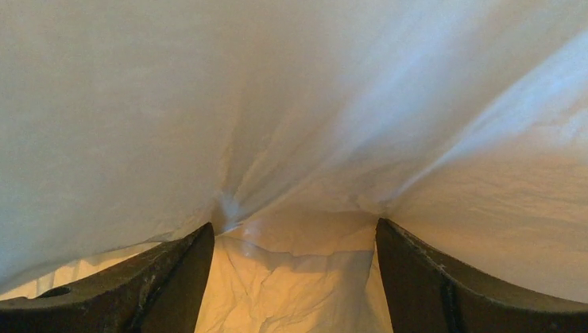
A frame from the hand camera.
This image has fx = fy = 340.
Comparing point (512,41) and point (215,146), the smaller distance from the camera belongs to point (512,41).
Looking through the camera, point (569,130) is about 11.9 cm away.
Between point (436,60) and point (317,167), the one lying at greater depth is point (317,167).
